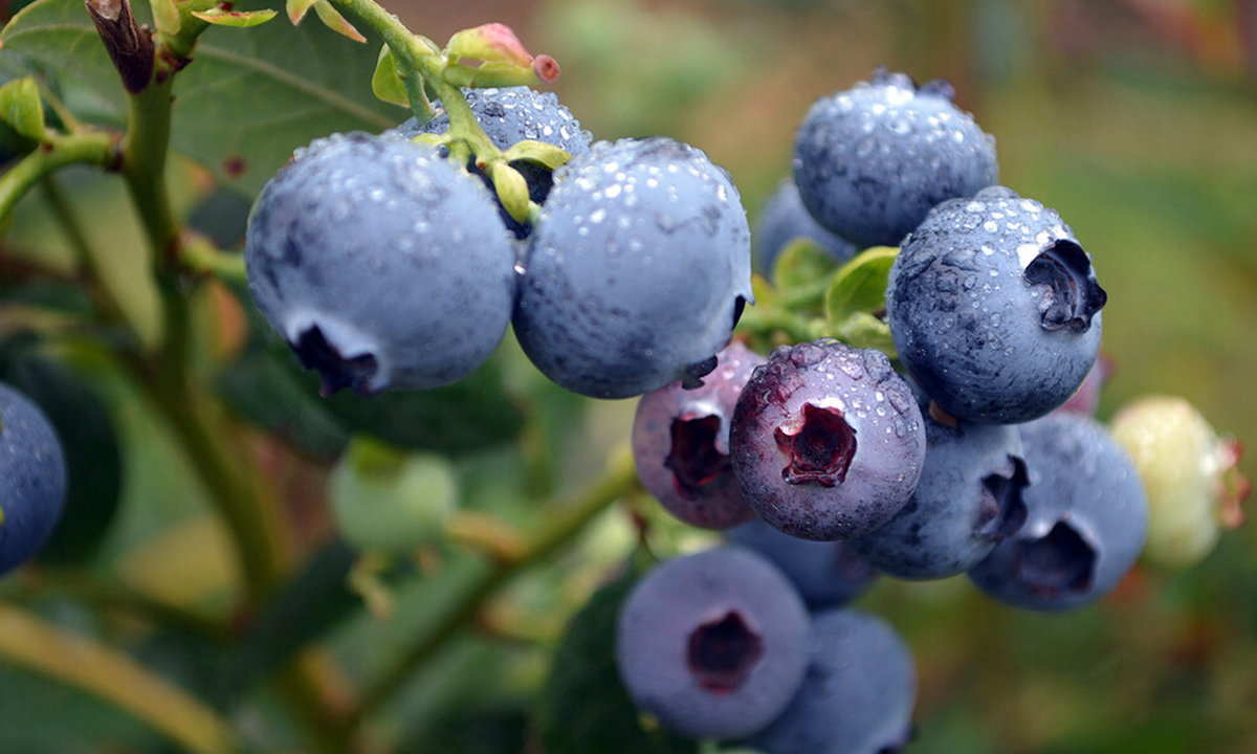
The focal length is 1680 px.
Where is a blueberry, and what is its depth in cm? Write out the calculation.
Location: (381, 264)
Edges: (268, 183), (494, 347)
Size in the image = √((494 - 268)² + (347 - 183)²) = 279 px
True size ≈ 1.5 cm
Distance = focal length · true size / size in the image = 1680 · 1.5 / 279 = 9.0 cm
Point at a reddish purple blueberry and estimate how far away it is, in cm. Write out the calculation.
Location: (828, 441)
Edges: (822, 340), (832, 536)
Size in the image = √((832 - 822)² + (536 - 340)²) = 196 px
True size ≈ 1.2 cm
Distance = focal length · true size / size in the image = 1680 · 1.2 / 196 = 10.3 cm
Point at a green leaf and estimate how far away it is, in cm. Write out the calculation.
Location: (436, 415)
Edges: (333, 415), (522, 413)
Size in the image = √((522 - 333)² + (415 - 413)²) = 189 px
True size ≈ 1.6 cm
Distance = focal length · true size / size in the image = 1680 · 1.6 / 189 = 14.2 cm
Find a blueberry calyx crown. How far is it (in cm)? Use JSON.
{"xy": [1066, 287], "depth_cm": 10.4}
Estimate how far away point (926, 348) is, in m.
0.10
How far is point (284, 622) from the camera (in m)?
0.17
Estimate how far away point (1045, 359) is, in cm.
10.3
